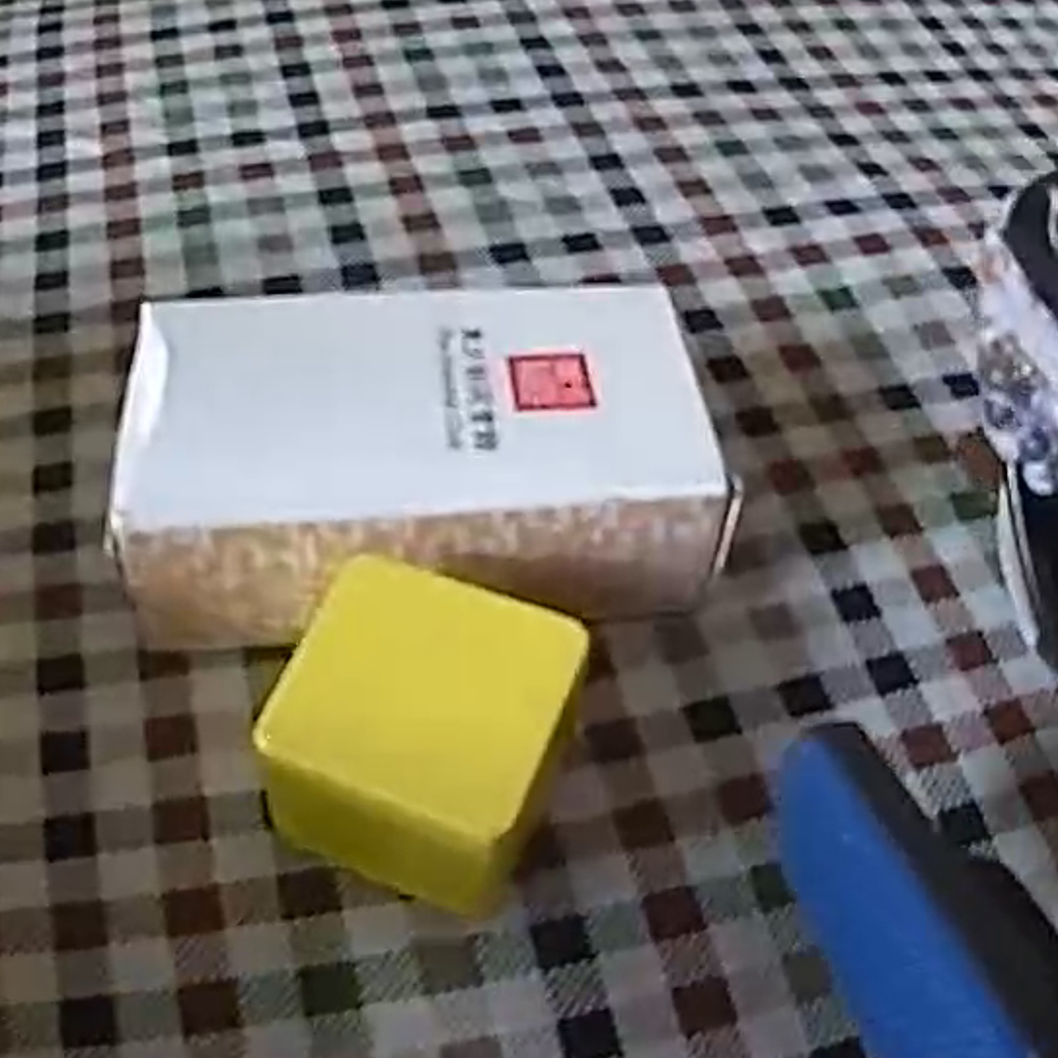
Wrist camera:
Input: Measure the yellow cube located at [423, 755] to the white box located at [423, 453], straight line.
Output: 4.1 centimeters
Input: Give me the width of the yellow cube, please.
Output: 3.1 centimeters
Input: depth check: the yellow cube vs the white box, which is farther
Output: The white box
